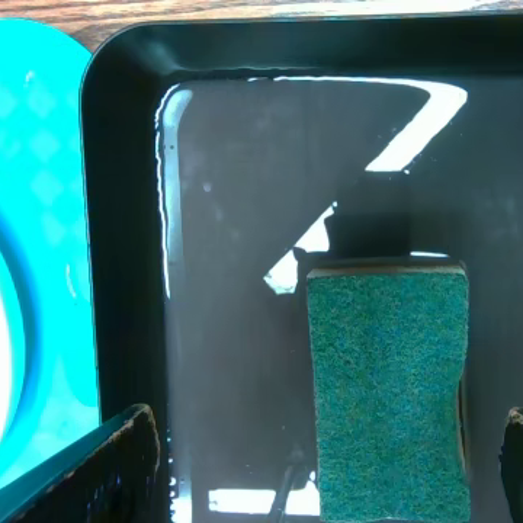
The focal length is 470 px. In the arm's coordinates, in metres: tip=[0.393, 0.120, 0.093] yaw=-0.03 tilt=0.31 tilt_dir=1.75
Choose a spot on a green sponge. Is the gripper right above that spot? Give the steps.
Green sponge: pixel (387, 311)
Spot straight below the gripper: (341, 336)
Gap right in the picture ≈ 0.016 m
Gap up in the picture ≈ 0.009 m
Picture right, in the arm's axes = (cos(yaw), sin(yaw)) = (cos(-0.03), sin(-0.03)) = (1.000, -0.030)
Picture up, in the arm's axes = (-sin(yaw), cos(yaw)) = (0.030, 1.000)
Move = gap right × picture right + gap up × picture up = 0.016 × (1.000, -0.030) + 0.009 × (0.030, 1.000) = (0.016, 0.009) m
Goal = tip + move = (0.393, 0.120) + (0.016, 0.009) = (0.409, 0.129) m
Distance to move = √(0.016² + 0.009²) = 0.018 m
Lined up (within 0.02 m)? 0.018 < 0.02, so yes
